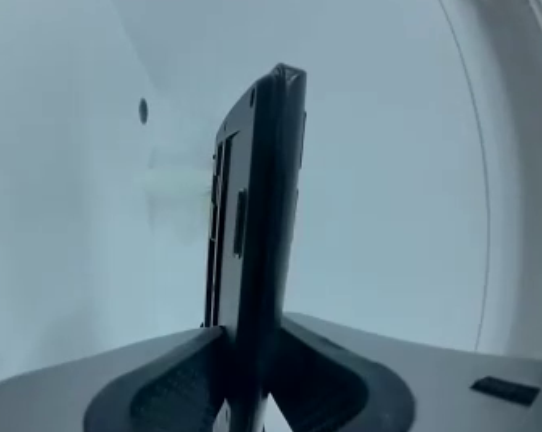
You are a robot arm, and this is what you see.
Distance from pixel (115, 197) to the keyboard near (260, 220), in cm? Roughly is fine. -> About 46 cm.
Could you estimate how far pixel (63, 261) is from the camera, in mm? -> About 253 mm.
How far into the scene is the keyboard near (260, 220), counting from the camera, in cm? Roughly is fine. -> About 8 cm.
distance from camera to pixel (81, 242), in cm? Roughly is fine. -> About 30 cm.
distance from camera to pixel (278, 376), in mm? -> About 93 mm.
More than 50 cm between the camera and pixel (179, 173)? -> Yes.
